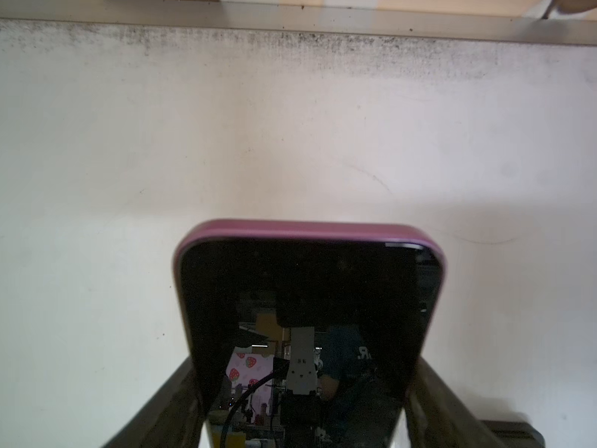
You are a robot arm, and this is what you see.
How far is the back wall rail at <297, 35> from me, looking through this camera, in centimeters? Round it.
Around 18 cm.

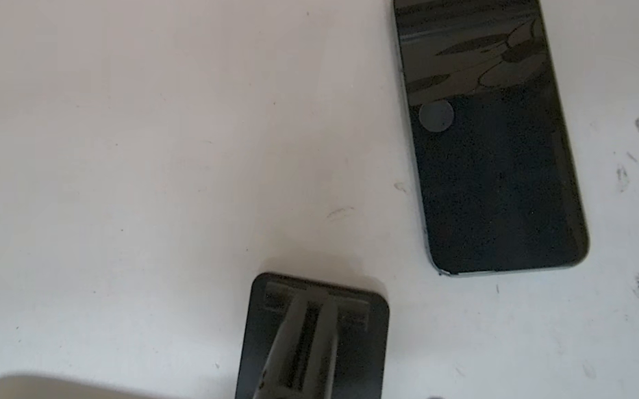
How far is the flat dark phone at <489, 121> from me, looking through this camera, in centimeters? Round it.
Around 25 cm.

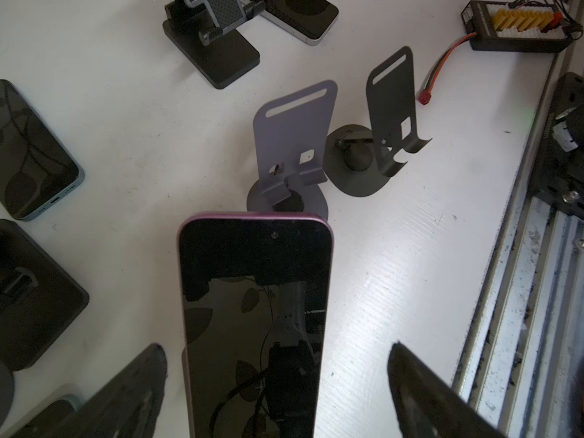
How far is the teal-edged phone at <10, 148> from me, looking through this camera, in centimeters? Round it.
Around 23 cm.

